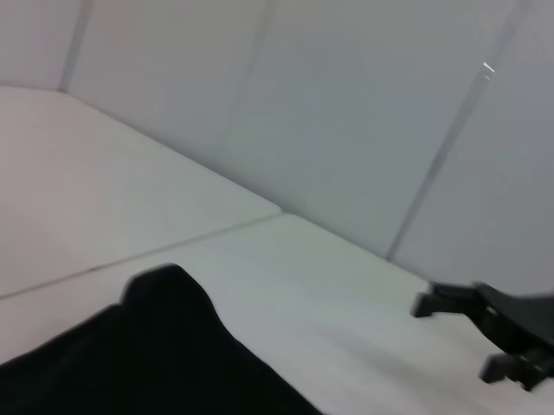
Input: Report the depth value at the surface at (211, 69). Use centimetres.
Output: Approximately 94.5 cm
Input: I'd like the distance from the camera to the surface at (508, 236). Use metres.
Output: Approximately 0.792 m
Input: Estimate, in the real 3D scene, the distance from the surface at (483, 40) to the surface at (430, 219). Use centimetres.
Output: Approximately 27.2 cm
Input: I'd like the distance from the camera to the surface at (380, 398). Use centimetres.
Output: Approximately 48.6 cm
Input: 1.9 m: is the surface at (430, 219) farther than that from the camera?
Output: No
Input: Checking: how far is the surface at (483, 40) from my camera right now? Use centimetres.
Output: Approximately 75.9 cm
